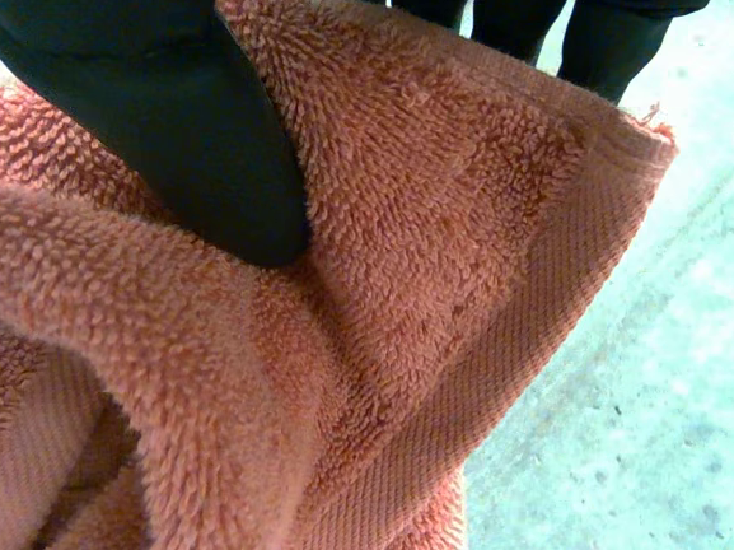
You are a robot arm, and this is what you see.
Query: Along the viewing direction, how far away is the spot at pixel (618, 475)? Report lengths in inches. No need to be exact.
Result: 21 inches
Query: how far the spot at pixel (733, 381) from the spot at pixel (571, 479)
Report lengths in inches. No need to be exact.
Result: 8 inches
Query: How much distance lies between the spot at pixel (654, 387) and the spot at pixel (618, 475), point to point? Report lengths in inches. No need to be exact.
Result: 4 inches
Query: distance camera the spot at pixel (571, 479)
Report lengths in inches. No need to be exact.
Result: 22 inches
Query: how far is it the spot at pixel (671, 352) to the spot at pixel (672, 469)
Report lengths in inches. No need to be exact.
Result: 5 inches
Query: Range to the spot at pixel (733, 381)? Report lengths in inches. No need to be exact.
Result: 20 inches
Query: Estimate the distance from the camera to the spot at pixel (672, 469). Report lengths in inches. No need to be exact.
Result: 21 inches
